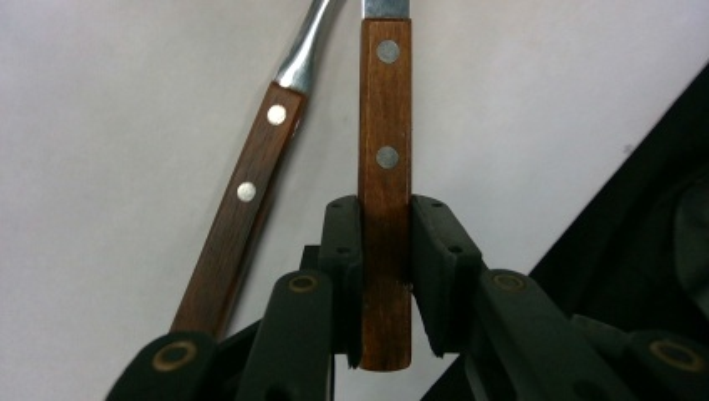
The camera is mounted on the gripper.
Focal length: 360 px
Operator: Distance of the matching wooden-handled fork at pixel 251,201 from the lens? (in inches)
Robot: 4.7
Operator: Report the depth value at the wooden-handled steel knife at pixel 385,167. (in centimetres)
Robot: 8.6
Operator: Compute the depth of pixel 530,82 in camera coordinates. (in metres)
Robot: 0.134
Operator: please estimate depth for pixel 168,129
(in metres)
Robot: 0.125
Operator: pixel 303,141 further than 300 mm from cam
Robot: No.
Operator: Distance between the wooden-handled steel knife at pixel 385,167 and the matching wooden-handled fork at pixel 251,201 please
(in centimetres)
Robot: 5.4
